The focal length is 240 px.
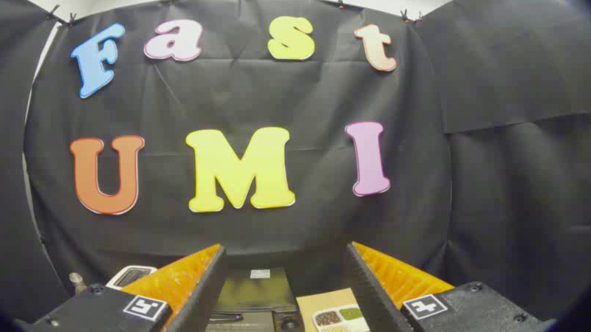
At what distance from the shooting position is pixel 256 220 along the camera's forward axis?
76.6 cm

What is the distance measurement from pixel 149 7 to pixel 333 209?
1.321 metres

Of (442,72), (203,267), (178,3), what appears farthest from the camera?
(442,72)

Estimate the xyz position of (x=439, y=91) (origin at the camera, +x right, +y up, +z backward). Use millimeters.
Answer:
(710, 407, -948)

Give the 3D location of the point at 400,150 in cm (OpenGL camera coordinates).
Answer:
(42.5, 6.9, -89.3)

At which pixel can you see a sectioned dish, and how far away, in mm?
(342, 321), 512 mm

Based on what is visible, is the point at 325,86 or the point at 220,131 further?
the point at 325,86

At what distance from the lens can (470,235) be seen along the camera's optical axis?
76.4cm

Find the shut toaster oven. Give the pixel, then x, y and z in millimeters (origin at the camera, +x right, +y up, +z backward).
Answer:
[252, 313], at (-79, -329, -365)

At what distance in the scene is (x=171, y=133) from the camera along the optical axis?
723mm

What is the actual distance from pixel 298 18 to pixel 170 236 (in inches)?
44.66

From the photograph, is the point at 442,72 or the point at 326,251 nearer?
the point at 326,251

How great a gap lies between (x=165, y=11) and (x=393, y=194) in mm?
1345

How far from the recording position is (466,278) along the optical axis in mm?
715

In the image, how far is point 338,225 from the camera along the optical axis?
32.05 inches

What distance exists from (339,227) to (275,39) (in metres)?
0.873

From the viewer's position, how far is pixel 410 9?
41.84 inches

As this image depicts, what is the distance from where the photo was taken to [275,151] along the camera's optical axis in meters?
0.807

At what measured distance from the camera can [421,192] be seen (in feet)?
2.936
